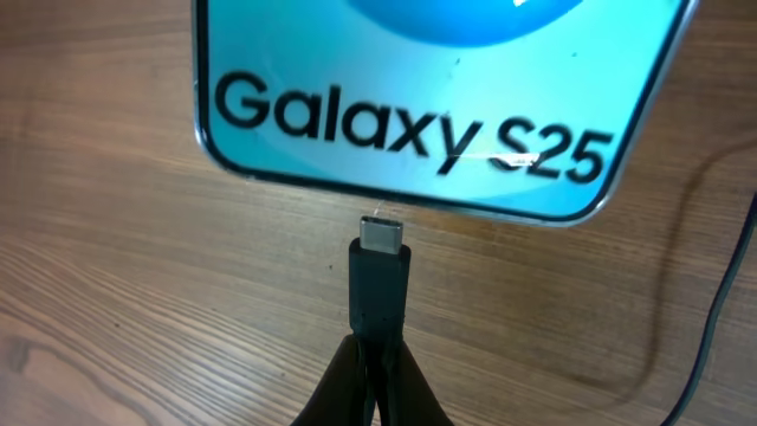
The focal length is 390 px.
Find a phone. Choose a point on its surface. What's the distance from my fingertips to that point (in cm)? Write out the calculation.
Where the fingertips would meet: at (373, 352), depth ≈ 9.5 cm
Phone: at (458, 105), depth ≈ 6.0 cm
Forward = object depth - fingertip depth = 6.0 - 9.5 = -3.5 cm
Right of the fingertips ≈ 1.3 cm
Down from the fingertips ≈ -5.1 cm
Total distance = √(forward² + right² + down²) = √((-3.5)² + 1.3² + (-5.1)²) = 6.3 cm
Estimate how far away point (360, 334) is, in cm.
8.6
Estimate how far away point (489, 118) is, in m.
0.060
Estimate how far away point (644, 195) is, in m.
0.239
